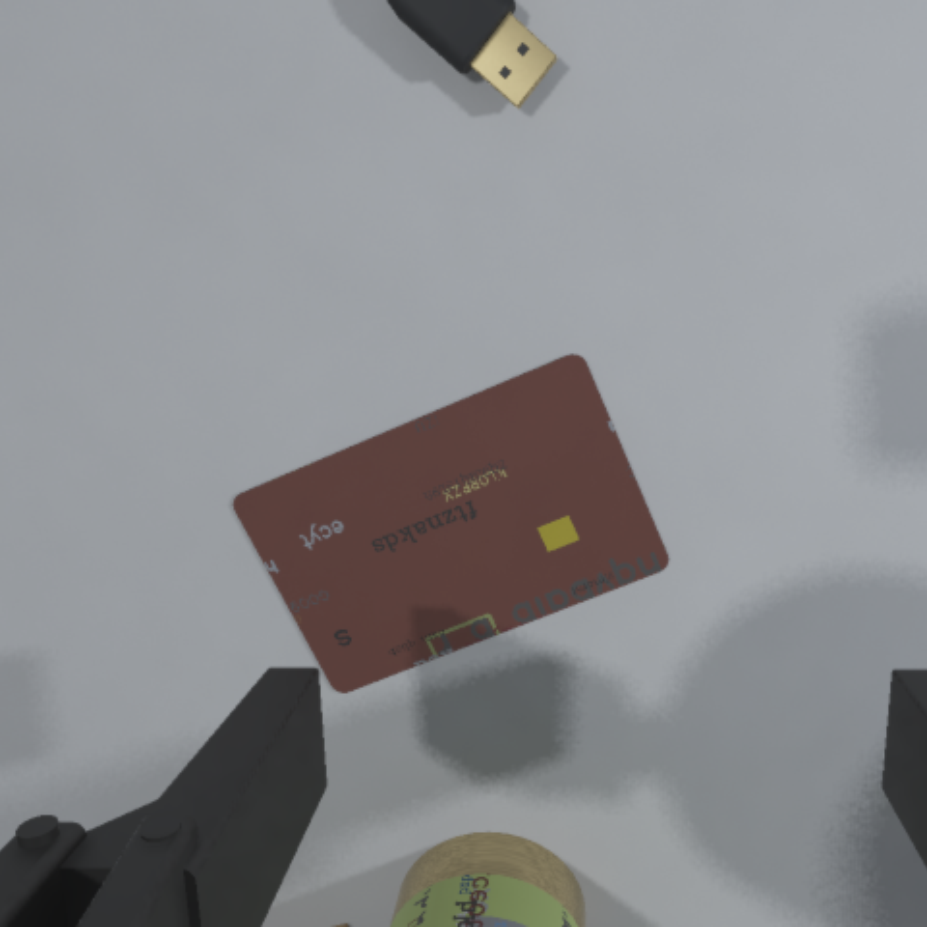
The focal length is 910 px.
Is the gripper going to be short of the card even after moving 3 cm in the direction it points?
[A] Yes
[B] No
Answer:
[A] Yes
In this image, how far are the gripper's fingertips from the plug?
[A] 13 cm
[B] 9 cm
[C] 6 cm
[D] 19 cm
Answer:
[A] 13 cm
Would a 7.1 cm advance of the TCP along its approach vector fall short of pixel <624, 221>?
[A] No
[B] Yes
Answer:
[A] No
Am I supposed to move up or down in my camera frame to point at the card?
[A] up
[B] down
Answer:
[A] up
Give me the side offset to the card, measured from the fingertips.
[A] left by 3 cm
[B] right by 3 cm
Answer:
[A] left by 3 cm
